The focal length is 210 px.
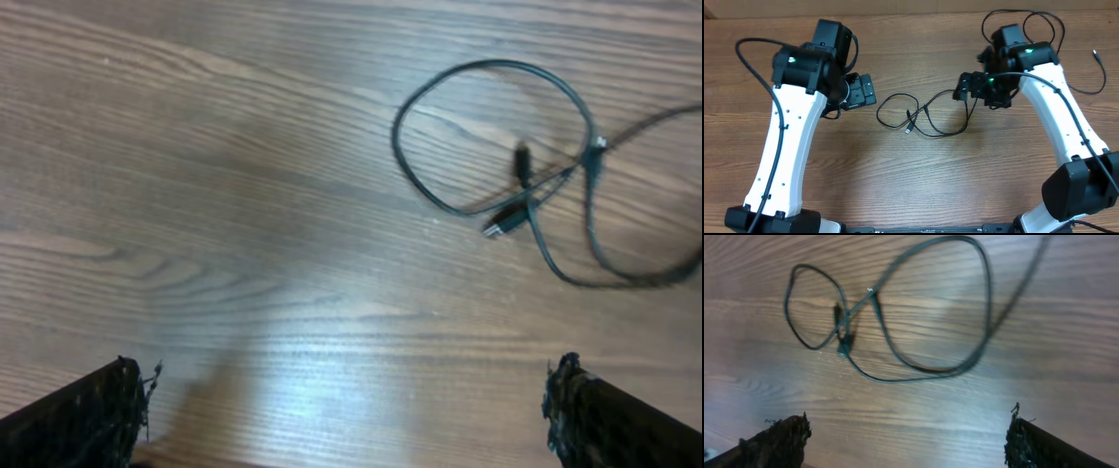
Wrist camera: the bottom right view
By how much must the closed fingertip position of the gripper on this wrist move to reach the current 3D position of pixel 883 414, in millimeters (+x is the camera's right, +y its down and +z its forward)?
(-40, 62, 225)

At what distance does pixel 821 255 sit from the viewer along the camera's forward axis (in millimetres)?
273

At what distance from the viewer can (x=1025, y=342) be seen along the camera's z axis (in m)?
0.21

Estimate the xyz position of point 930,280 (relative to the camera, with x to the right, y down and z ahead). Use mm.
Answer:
(22, -78, 231)

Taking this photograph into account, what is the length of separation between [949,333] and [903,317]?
5.9 cm

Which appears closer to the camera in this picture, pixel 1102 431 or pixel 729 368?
pixel 1102 431

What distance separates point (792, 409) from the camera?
1.318 feet

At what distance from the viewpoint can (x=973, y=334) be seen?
0.761ft

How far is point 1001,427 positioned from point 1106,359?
0.13m

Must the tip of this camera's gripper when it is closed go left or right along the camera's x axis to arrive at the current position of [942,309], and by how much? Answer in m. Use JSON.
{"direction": "right", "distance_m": 0.037}

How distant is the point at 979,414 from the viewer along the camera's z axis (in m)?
0.26

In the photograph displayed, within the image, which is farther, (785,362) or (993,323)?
(785,362)

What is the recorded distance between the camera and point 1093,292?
0.18m

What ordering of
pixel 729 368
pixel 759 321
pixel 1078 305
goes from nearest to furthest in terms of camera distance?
pixel 1078 305, pixel 759 321, pixel 729 368

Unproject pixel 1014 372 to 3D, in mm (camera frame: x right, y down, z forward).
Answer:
(115, 24, 228)

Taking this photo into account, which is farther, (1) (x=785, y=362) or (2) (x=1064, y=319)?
(1) (x=785, y=362)

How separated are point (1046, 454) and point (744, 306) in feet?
1.49

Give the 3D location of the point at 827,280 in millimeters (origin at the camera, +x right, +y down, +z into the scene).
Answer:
(-111, -95, 281)

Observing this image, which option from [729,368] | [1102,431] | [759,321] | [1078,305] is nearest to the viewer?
[1078,305]

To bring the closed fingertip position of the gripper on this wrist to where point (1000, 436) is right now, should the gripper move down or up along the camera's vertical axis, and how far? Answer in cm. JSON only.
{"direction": "down", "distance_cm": 7.1}

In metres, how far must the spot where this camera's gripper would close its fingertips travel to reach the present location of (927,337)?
0.17

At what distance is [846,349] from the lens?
0.977 ft

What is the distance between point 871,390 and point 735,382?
34.7cm

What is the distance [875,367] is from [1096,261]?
0.26 metres

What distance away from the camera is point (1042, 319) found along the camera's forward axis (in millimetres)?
203

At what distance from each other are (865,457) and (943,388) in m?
0.21

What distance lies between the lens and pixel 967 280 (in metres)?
0.22
